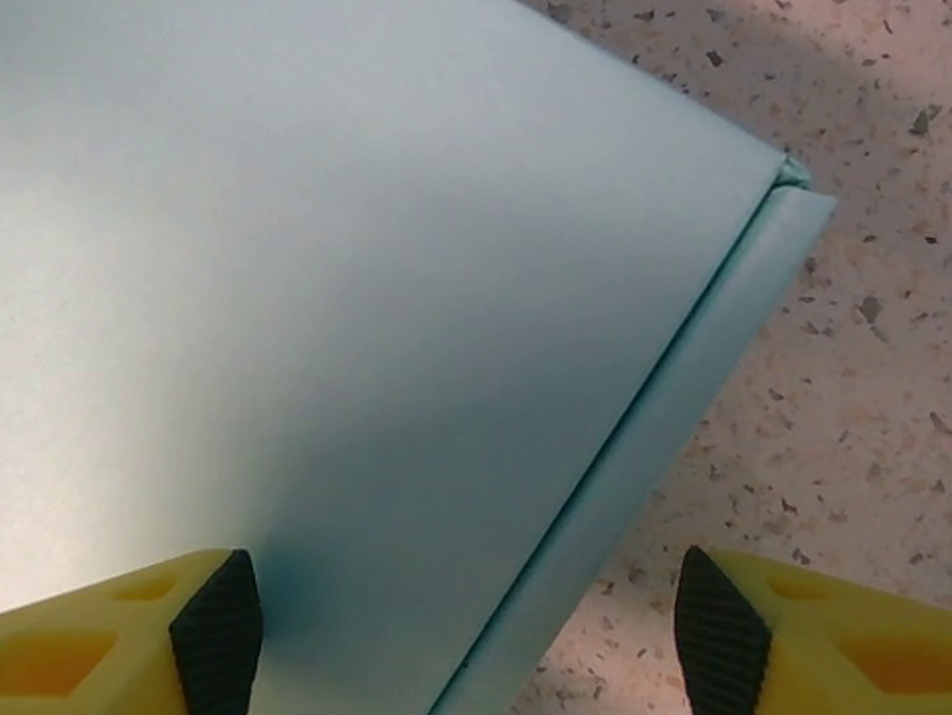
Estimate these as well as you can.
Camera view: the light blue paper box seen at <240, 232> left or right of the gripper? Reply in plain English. Compared with the jaws, the light blue paper box seen at <240, 232> is off to the left.
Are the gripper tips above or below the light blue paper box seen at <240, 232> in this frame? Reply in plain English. In the frame, the gripper tips are below the light blue paper box seen at <240, 232>.
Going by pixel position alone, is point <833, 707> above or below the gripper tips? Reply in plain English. Point <833, 707> appears below the gripper tips in the photo.
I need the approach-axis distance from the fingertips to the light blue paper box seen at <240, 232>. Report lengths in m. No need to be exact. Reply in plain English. In the gripper's forward direction, the gap from the tips to the light blue paper box seen at <240, 232> measures 0.02 meters.
